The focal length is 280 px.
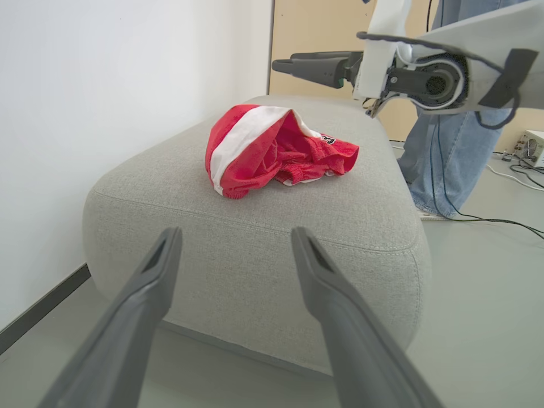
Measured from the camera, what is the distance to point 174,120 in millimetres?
933

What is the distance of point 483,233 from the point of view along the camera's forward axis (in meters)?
1.04

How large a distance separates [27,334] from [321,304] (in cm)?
76.6

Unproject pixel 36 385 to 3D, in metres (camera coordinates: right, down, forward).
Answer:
(-0.446, 0.347, 0.442)

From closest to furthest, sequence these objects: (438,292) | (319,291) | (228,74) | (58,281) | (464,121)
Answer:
(319,291) < (58,281) < (438,292) < (464,121) < (228,74)

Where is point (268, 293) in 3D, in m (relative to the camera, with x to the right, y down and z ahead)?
(-0.005, 0.125, 0.379)

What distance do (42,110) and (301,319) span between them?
62.9cm

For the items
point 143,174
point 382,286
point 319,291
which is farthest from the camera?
point 143,174

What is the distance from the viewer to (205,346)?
22.26 inches

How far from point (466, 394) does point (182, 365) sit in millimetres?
550

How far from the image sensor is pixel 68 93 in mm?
549

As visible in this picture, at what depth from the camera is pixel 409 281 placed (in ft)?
1.17

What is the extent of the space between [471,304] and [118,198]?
0.86 metres

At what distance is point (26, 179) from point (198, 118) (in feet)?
2.25

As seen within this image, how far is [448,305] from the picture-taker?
713 millimetres

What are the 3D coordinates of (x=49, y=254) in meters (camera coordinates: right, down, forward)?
(-0.517, 0.117, 0.573)

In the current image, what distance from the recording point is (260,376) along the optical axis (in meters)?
0.52

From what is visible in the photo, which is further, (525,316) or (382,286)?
(525,316)

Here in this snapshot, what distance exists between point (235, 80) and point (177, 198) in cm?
111.0

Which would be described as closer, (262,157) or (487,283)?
(262,157)

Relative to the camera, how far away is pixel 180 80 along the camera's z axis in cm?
92.3

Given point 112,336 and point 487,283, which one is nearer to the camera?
point 112,336

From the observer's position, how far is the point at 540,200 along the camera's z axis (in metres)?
1.32
